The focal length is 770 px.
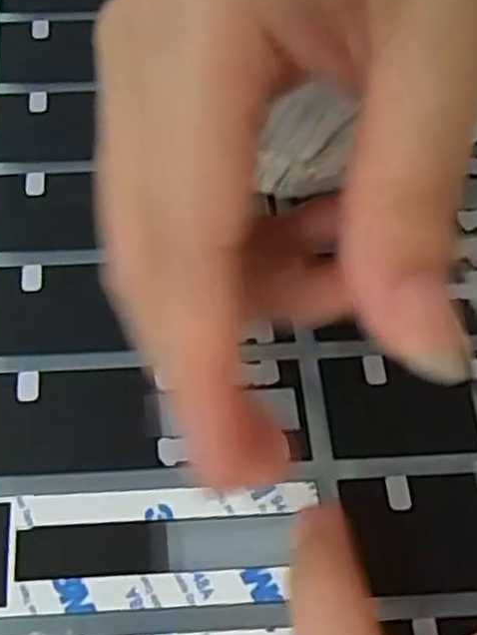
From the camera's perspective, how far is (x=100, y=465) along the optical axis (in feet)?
0.638

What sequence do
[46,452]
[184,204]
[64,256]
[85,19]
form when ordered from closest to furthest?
[184,204], [46,452], [64,256], [85,19]

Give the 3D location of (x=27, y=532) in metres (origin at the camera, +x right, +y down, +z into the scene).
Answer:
(-0.051, 0.052, 0.184)

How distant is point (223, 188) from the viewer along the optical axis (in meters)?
0.130

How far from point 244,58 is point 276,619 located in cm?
12.5

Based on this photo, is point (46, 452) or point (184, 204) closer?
point (184, 204)

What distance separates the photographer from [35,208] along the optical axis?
226mm

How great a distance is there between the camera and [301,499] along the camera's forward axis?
0.195 m

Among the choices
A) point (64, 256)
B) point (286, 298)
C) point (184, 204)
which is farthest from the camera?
point (64, 256)

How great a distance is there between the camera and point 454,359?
12.9cm

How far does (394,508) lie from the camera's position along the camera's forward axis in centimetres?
19.7

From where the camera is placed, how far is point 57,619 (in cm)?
17.7

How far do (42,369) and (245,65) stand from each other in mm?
109

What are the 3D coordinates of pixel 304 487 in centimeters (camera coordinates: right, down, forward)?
(1.6, 4.2, 19.6)

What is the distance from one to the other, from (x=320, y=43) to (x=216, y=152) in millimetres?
27

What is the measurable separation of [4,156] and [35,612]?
13.4 cm

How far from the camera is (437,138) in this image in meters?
0.134

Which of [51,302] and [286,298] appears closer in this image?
[286,298]

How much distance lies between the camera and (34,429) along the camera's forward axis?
197 mm

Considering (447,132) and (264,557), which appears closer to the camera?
(447,132)

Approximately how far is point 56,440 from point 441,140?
0.391 ft

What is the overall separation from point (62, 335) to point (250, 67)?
0.106 metres

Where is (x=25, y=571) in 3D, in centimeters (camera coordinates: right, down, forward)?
(-5.0, 6.0, 18.1)
